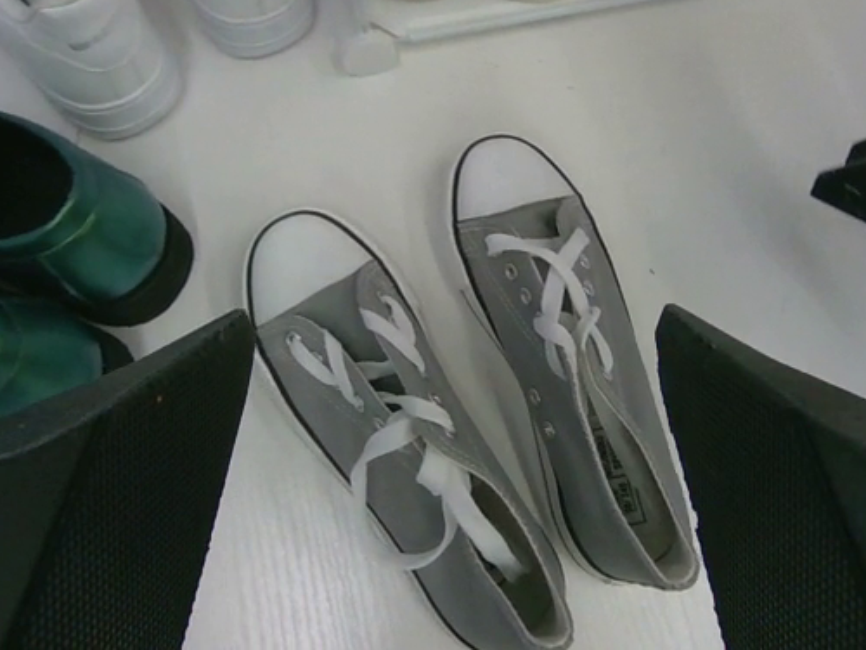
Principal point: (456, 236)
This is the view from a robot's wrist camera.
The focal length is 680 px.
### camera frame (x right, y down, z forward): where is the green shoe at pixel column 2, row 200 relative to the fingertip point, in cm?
[-23.0, -3.7, 19.2]

